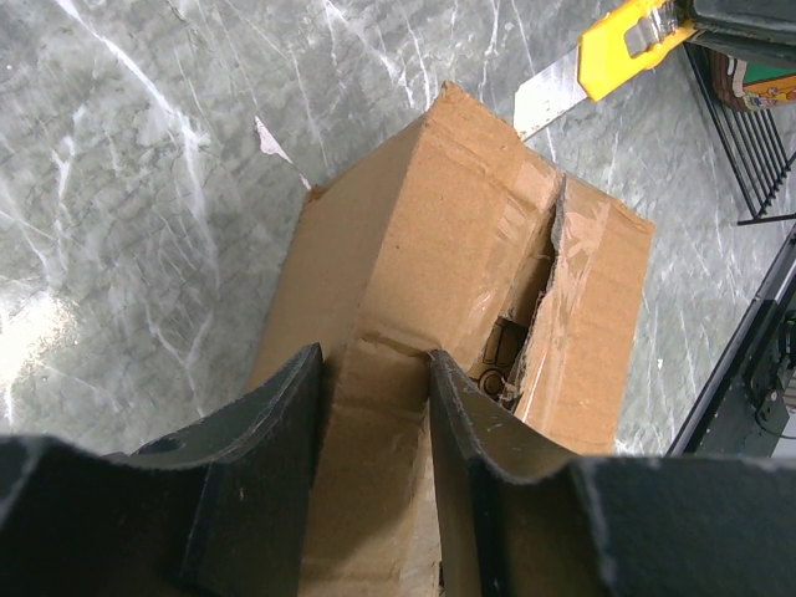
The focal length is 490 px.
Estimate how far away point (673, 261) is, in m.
0.452
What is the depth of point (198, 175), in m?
0.241
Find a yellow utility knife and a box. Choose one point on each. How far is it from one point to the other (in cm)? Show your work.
Yellow utility knife: pixel (634, 37), depth ≈ 16.2 cm
Box: pixel (424, 248), depth ≈ 14.4 cm
Gap across the image ≈ 10.2 cm
Depth gap = 16.2 − 14.4 = 1.8 cm
Distance = √(gap across the image² + depth gap²) = √(10.2² + 1.8²) = 10.4 cm
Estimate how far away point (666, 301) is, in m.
0.447
